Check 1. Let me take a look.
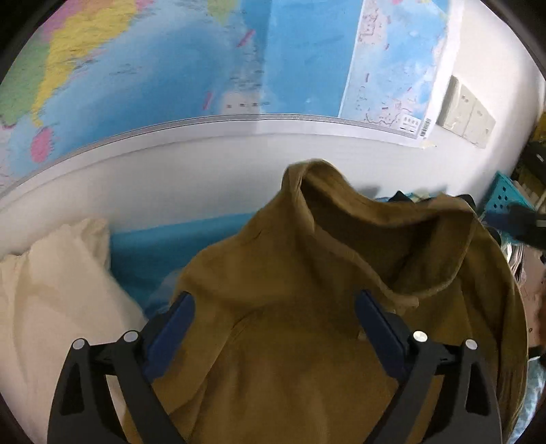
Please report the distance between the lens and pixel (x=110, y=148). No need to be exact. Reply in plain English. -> The distance from the camera to pixel (x=110, y=148) is 0.12 m.
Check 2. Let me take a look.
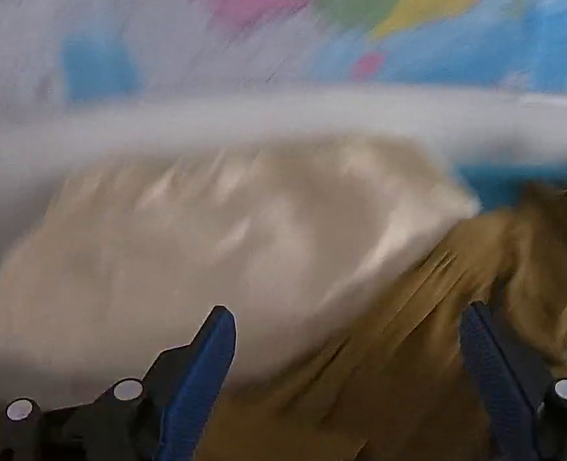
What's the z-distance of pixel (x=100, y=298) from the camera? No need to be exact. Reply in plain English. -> Pixel (x=100, y=298) is at a depth of 0.28 m.
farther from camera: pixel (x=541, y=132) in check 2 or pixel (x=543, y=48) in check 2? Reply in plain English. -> Out of pixel (x=541, y=132) in check 2 and pixel (x=543, y=48) in check 2, the one further from the camera is pixel (x=541, y=132) in check 2.
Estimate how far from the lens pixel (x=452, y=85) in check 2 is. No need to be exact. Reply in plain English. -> The distance between the lens and pixel (x=452, y=85) in check 2 is 0.42 m.
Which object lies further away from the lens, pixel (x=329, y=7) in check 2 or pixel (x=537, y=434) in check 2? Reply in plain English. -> Ranking pixel (x=329, y=7) in check 2 and pixel (x=537, y=434) in check 2 by depth, the farther comes out as pixel (x=329, y=7) in check 2.
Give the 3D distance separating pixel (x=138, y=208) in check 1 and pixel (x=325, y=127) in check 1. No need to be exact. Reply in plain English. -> The actual distance between pixel (x=138, y=208) in check 1 and pixel (x=325, y=127) in check 1 is close to 0.20 m.
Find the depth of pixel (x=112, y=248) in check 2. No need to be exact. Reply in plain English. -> From where the picture was taken, pixel (x=112, y=248) in check 2 is about 0.31 m away.
